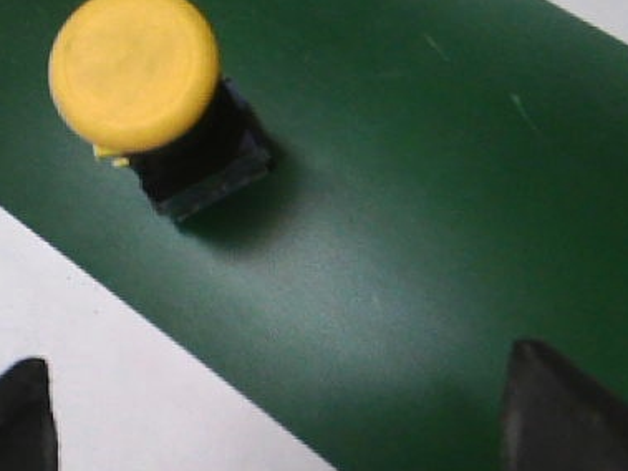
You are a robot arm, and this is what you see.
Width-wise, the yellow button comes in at 4 cm.
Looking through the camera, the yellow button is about 17 cm away.
